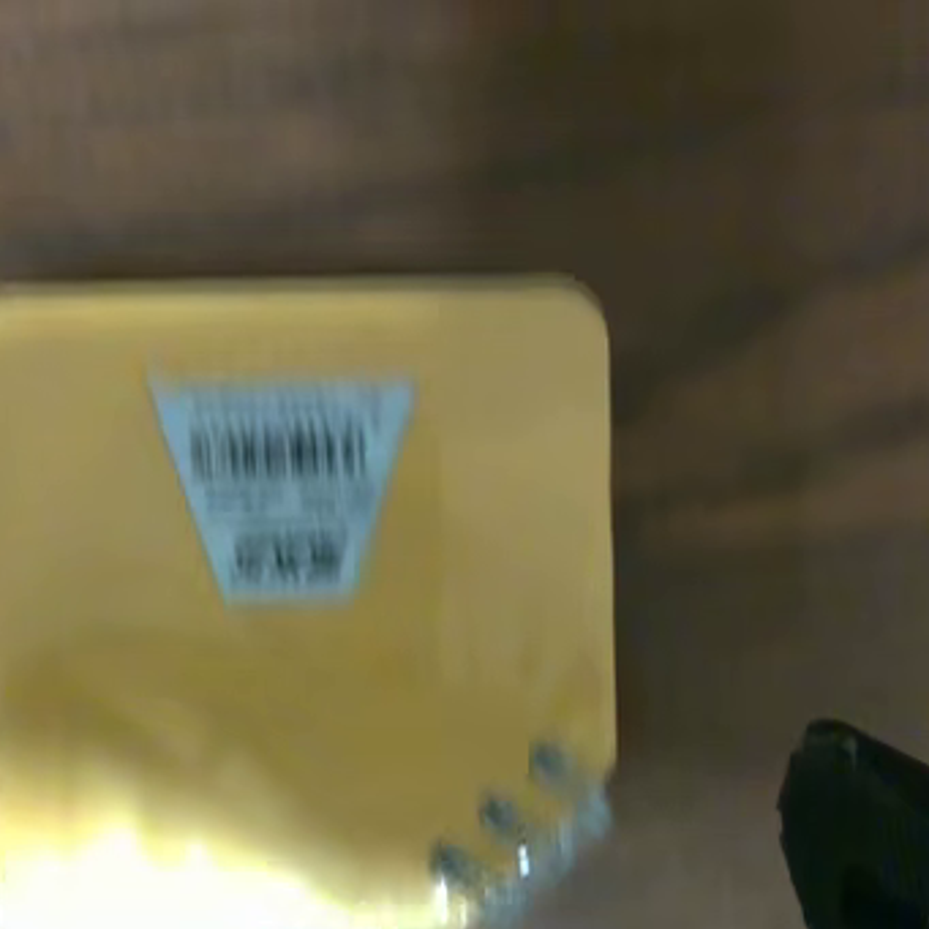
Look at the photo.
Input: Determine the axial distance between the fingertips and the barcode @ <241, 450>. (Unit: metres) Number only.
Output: 0.025
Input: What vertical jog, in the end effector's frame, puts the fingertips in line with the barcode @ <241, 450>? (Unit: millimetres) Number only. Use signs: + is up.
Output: +30
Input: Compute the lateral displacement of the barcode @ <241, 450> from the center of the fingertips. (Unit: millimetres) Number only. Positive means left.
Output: +12
